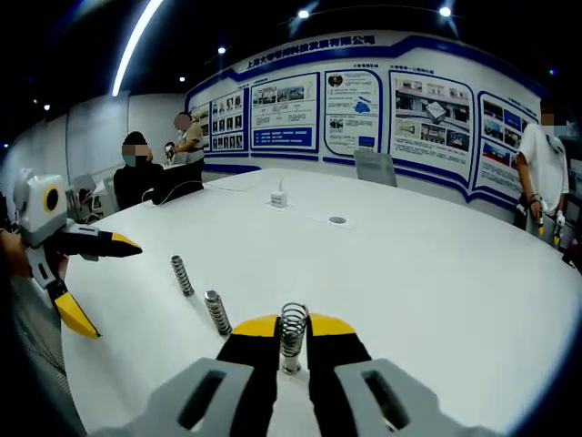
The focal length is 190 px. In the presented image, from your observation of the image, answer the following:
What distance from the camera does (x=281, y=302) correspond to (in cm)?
21.8

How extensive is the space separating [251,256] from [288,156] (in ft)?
7.967

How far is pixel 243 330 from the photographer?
0.079 metres

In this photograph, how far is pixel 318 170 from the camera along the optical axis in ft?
7.742

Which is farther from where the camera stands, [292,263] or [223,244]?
[223,244]

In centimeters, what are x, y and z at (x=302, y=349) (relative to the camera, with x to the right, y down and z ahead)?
(0.8, 12.1, 15.9)

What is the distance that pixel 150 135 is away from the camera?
3.110m

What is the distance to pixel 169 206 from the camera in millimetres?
543

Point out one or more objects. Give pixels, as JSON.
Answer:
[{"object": "aligned spring", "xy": [293, 326]}]

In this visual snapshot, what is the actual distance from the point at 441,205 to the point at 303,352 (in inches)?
31.69

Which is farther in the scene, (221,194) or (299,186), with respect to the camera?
(299,186)

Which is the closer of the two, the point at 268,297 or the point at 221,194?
the point at 268,297

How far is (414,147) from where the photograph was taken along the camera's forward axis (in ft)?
5.155

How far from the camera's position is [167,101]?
3.129 meters

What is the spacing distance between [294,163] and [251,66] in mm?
1836

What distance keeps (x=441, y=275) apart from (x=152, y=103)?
17.320 ft

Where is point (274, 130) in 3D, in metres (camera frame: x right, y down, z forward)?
(-0.290, -1.341, 2.476)

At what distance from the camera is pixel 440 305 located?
0.190 m
